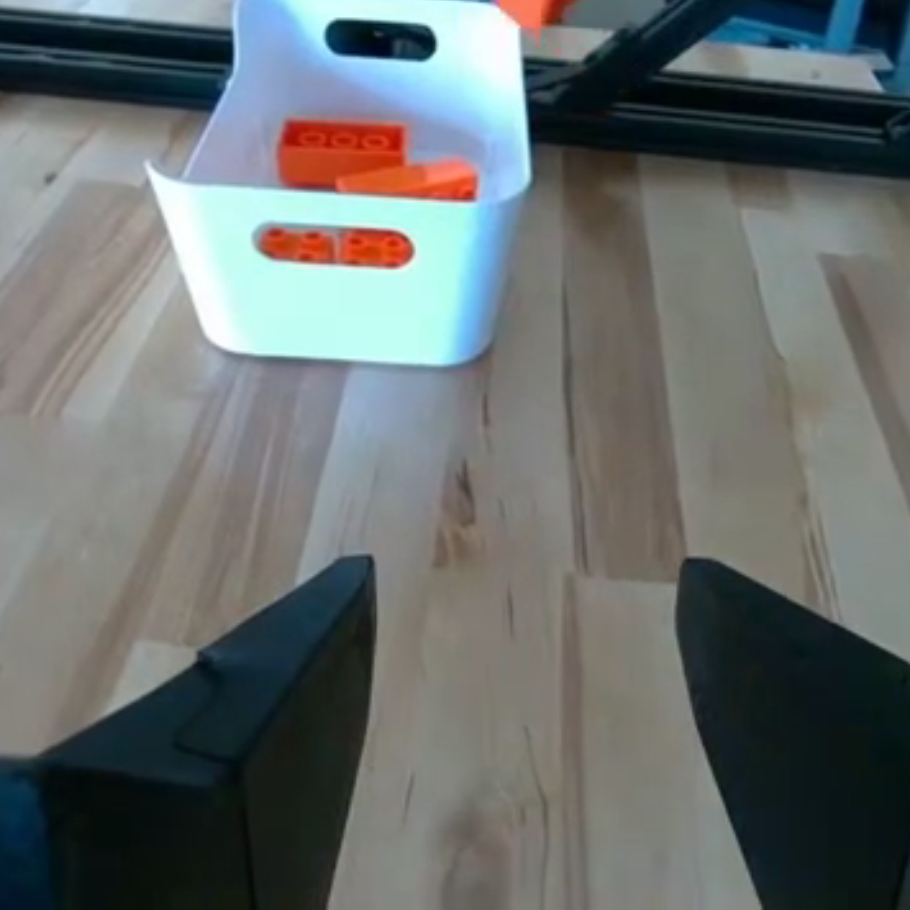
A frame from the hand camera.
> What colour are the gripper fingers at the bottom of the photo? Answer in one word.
Black
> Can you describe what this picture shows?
Two dark gripper fingers are held over a wooden surface, with an open plastic bin holding some toy bricks further back.
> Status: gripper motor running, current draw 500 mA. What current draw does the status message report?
500 mA
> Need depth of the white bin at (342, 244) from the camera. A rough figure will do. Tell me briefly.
The white bin at (342, 244) is at a depth of 30 cm.
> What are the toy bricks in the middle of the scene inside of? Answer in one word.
Bin
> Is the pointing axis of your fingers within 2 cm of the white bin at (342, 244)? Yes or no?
No.
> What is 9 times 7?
It is 63.
